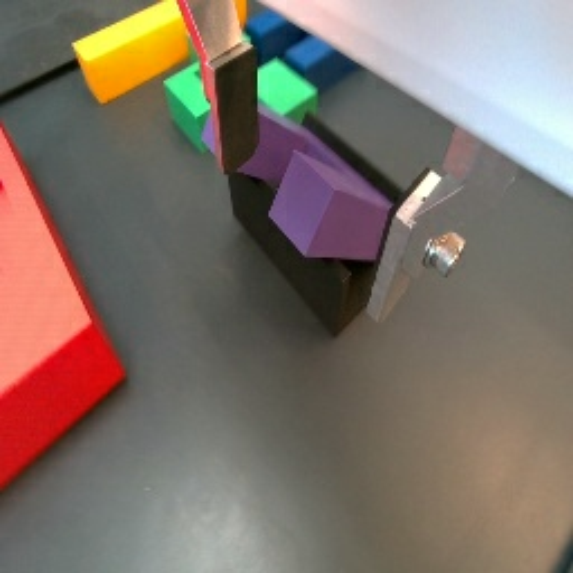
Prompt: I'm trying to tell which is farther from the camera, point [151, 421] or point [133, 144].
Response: Point [133, 144]

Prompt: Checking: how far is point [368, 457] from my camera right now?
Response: Approx. 20 centimeters

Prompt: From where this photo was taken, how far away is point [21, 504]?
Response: Approx. 20 centimeters

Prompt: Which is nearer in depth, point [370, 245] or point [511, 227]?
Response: Point [370, 245]

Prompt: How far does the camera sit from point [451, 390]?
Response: Approx. 22 centimeters

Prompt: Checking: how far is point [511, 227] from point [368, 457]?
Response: Approx. 19 centimeters

